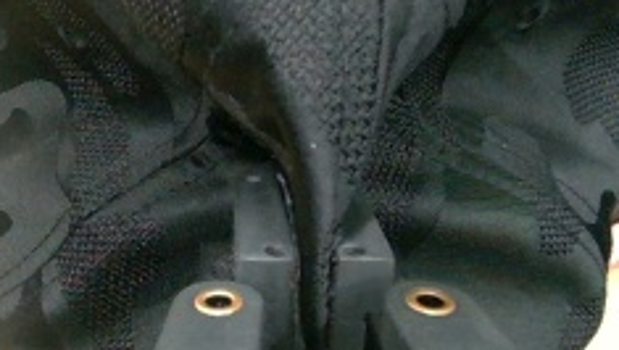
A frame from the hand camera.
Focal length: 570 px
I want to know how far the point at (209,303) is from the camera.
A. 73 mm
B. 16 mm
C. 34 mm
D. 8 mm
A
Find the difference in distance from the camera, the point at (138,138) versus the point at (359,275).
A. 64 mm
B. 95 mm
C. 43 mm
C
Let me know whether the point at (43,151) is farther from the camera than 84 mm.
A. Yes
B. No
A
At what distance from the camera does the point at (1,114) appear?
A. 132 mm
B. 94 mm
A
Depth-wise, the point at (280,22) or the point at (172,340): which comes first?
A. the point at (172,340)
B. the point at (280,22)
A
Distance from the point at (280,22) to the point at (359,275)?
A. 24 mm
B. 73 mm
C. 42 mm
C
